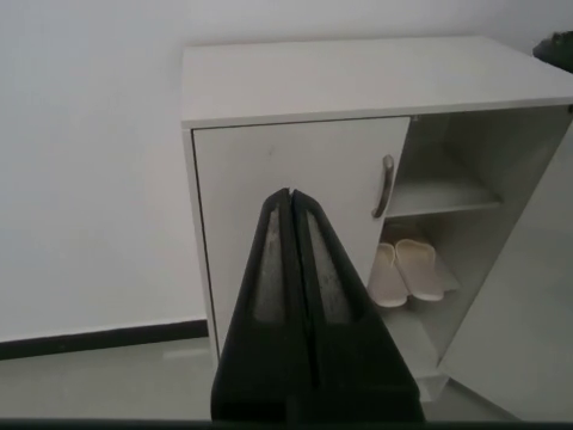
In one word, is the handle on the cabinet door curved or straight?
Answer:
Curved
How much farther from the camera is the surface at column 63, row 164 than the white cabinet at column 284, row 83, in cm? Round it. Don't use digits.
Answer:
Eighteen centimetres
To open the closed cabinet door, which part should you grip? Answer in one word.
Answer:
Handle
Please tell me the depth of the spot at column 236, row 185 as seen from the camera. Answer in cm. Round it. Don't use digits.
Answer:
Forty-seven centimetres
Next, the distance between the surface at column 41, row 355 and the white cabinet at column 284, row 83. Answer in cm. Round it. Don't use digits.
Answer:
Ninety-five centimetres
Find which of the surface at column 419, row 327 and the spot at column 553, row 275 lies farther from the camera.
Answer:
The surface at column 419, row 327
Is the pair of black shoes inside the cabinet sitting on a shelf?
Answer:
The footwear on the cabinet shelf is pale, not black.
